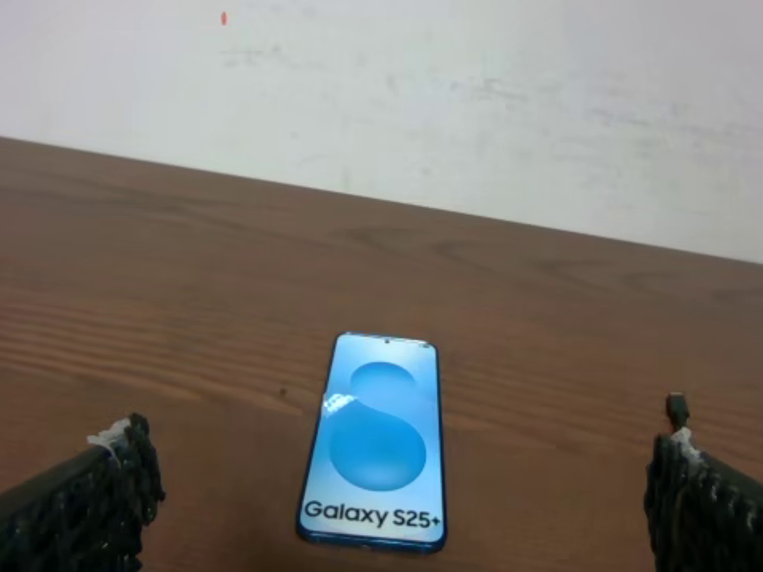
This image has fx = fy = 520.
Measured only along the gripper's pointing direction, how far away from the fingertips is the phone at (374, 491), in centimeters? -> 12.3 centimeters ahead.
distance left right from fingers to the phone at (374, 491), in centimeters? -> That's 1.7 centimeters left.
